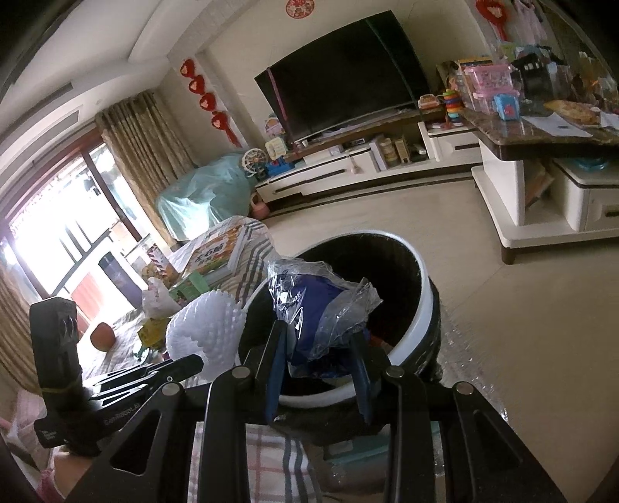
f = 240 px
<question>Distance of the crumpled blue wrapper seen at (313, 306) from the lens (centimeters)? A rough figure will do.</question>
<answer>The depth is 11 cm.</answer>
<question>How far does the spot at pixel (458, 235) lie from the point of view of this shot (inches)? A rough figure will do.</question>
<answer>33 in from the camera.</answer>
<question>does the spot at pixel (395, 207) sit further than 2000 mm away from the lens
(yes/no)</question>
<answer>No</answer>
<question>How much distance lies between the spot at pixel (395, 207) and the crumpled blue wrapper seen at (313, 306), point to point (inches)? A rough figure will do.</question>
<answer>About 50 in.</answer>
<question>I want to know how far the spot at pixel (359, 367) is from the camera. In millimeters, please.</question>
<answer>Its depth is about 82 mm.</answer>
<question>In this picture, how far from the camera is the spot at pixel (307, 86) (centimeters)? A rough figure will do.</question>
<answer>The camera is 138 cm from the spot at pixel (307, 86).</answer>
